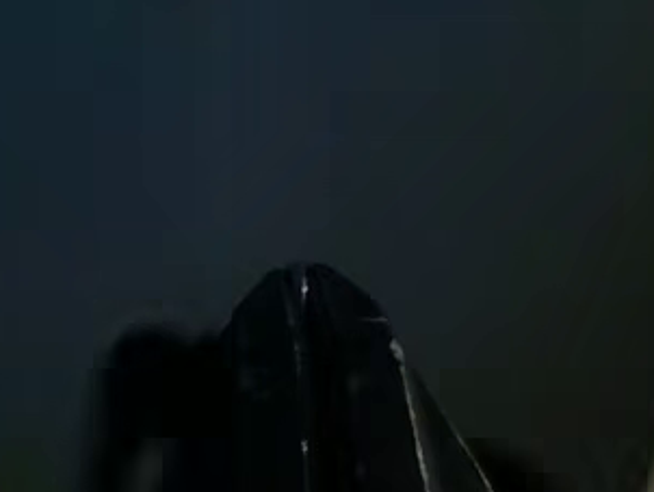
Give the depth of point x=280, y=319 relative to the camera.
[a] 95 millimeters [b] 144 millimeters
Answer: [a] 95 millimeters
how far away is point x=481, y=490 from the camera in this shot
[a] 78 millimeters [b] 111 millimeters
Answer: [a] 78 millimeters
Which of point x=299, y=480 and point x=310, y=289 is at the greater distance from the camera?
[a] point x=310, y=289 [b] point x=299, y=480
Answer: [a] point x=310, y=289
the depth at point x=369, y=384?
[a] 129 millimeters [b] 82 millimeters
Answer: [b] 82 millimeters
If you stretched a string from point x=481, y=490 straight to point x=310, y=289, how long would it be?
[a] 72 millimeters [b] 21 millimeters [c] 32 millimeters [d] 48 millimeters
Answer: [c] 32 millimeters
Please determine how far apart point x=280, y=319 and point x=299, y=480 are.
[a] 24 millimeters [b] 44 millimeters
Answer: [a] 24 millimeters
